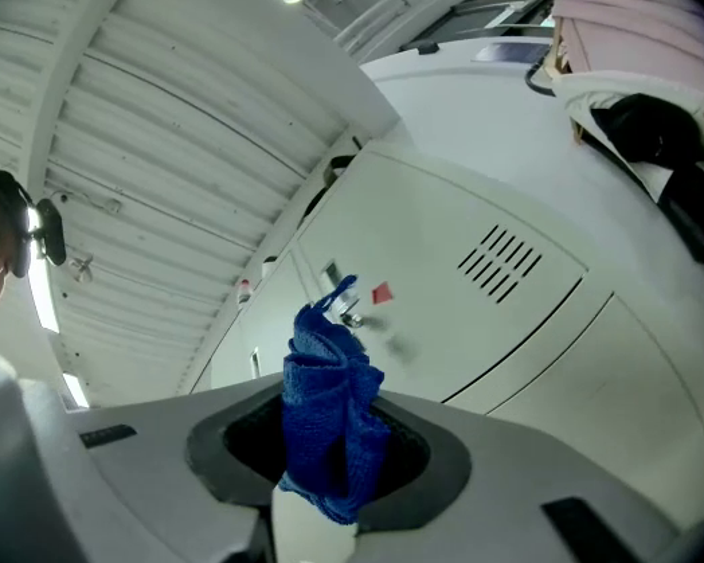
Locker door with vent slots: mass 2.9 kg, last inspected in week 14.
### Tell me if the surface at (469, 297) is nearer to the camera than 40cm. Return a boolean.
True

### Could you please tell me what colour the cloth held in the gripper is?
Dark blue

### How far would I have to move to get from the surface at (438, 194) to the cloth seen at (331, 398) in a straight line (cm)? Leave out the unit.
28.3

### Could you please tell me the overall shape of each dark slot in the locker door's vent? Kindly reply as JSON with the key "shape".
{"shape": "long thin rectangle"}

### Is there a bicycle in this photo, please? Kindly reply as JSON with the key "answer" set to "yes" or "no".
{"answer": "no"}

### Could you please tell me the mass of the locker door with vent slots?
2.9 kg

